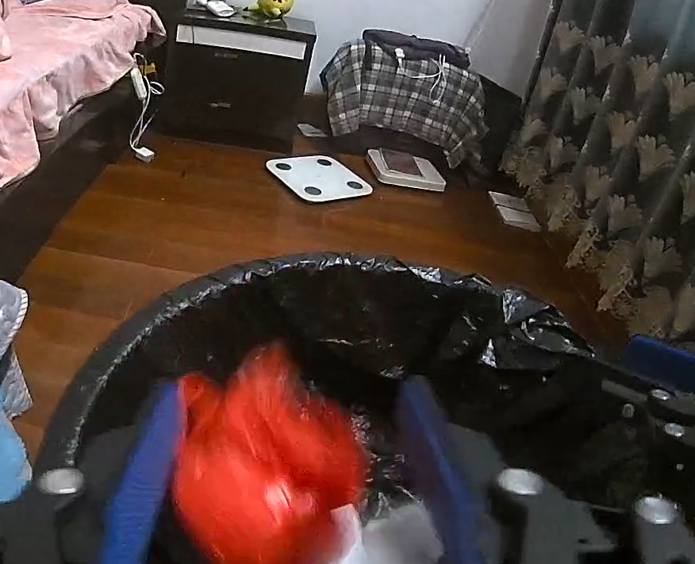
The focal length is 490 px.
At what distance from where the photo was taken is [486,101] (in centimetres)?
185.8

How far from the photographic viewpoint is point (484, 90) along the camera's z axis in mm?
1845

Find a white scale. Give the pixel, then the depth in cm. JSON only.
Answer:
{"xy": [318, 178], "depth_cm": 164.2}

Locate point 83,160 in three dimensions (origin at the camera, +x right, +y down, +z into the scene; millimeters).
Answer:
(-717, -335, 1171)

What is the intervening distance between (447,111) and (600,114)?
2.086 feet

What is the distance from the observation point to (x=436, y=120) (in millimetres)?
1844

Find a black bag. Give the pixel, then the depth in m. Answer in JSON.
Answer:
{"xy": [455, 297], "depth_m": 0.345}

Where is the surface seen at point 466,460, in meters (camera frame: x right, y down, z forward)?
(0.024, 0.035, 0.090)

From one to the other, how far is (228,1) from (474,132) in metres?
1.139

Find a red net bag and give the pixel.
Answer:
(269, 488)

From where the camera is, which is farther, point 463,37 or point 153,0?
point 463,37

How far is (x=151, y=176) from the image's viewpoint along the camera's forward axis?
1.428 m

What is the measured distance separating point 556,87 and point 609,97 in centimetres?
34.4

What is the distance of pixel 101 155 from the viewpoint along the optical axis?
130.5 cm

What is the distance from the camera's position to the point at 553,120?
1678 mm

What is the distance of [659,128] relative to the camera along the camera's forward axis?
113.0cm

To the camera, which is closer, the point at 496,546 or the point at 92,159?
the point at 496,546

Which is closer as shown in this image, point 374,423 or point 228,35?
point 374,423

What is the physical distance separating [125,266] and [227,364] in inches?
35.41

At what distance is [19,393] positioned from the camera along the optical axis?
1.532 feet

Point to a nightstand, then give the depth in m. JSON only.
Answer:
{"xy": [241, 67], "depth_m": 1.552}
